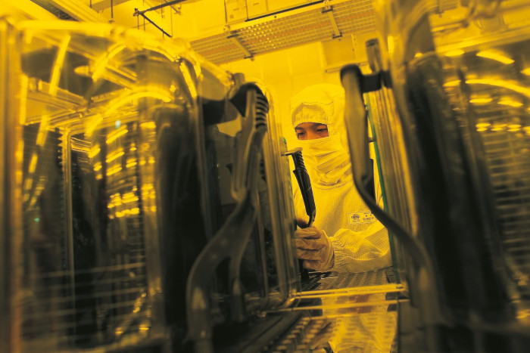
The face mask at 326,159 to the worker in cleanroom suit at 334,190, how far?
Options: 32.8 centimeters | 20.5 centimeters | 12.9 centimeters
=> 12.9 centimeters
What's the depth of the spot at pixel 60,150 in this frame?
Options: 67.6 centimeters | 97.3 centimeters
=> 67.6 centimeters
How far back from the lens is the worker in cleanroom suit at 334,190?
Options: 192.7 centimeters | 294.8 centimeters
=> 192.7 centimeters
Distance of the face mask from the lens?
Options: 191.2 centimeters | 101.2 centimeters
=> 191.2 centimeters
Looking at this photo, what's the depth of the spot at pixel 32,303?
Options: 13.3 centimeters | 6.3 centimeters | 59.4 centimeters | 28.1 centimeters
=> 59.4 centimeters
